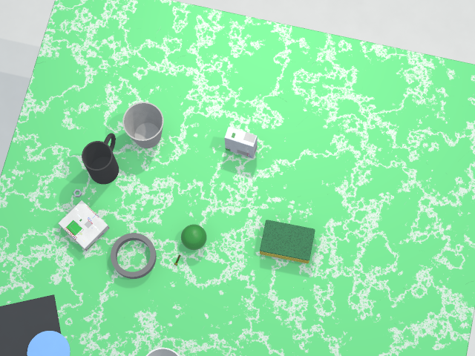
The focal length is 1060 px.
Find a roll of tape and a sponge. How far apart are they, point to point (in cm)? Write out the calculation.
Roll of tape: pixel (123, 241), depth: about 234.2 cm
Sponge: pixel (287, 241), depth: about 231.8 cm
Difference in the image plane: about 36.0 cm
Depth difference = 234.2 - 231.8 = 2.4 cm
Straight-line distance = sqrt(difference in the image plane^2 + depth difference^2) = sqrt(36.0^2 + 2.4^2) = 36.1 cm
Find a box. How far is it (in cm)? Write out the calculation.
Pixel: (84, 225)
Edges: (70, 211), (97, 239)
Size in pixels = sqrt((97 - 70)^2 + (239 - 211)^2) = 39 px
Physical size: about 8.8 cm
Depth = focal length * physical size / size in pixels = 1060 * 8.8 / 39 = 239.2 cm
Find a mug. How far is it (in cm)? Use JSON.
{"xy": [101, 160], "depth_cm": 241.1}
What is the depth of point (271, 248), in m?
2.314
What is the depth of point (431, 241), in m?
2.353
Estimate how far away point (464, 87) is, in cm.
245.0
